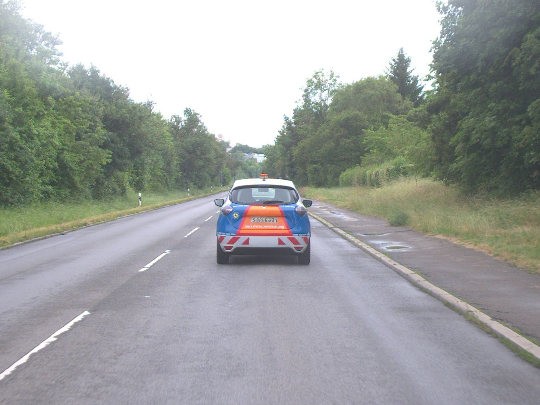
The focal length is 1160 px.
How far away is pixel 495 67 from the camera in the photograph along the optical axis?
34451 mm

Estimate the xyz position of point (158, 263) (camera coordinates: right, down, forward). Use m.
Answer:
(-2.00, 1.07, 20.64)

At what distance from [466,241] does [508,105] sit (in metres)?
9.17

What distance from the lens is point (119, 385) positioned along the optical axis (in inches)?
335

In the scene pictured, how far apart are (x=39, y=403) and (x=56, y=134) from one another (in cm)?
4598

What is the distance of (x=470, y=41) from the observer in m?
36.4

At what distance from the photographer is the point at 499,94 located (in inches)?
1357

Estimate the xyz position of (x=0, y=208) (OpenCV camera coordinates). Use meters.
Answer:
(-10.94, 0.25, 46.95)

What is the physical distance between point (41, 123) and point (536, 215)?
29.2 m

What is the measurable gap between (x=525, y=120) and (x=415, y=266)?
53.1 feet

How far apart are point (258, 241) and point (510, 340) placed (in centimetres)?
897

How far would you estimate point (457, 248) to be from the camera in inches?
933

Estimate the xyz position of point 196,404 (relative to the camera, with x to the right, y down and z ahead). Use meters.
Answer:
(-0.50, 1.37, 7.88)

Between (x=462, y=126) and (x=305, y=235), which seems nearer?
(x=305, y=235)

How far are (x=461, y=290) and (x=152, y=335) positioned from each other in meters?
5.81

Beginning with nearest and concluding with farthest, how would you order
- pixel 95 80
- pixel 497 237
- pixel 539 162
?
1. pixel 497 237
2. pixel 539 162
3. pixel 95 80

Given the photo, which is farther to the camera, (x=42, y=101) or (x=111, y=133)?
(x=111, y=133)

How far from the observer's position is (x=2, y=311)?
1376 centimetres

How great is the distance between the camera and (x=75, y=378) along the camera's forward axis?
344 inches

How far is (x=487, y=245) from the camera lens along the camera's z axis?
23.5 metres

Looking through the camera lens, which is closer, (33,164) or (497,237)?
(497,237)

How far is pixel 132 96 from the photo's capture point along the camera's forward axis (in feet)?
246

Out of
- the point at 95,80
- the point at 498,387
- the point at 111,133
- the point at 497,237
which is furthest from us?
the point at 95,80
